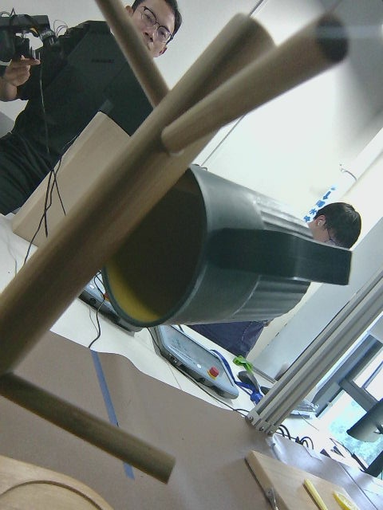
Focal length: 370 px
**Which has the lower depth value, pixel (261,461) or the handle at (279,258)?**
the handle at (279,258)

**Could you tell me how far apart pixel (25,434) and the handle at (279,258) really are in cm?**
roughly 27.5 centimetres

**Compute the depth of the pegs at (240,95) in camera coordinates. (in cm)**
roughly 9.0 centimetres

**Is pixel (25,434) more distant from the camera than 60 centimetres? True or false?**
false

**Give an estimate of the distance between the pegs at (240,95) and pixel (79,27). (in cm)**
roughly 97.7 centimetres

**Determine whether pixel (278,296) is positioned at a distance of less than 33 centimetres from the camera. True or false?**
true

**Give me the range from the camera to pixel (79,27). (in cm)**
roughly 87.9 centimetres

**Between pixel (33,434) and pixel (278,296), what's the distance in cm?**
roughly 25.4 centimetres

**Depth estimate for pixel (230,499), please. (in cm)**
roughly 43.9 centimetres

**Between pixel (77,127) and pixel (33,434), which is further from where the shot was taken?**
pixel (77,127)

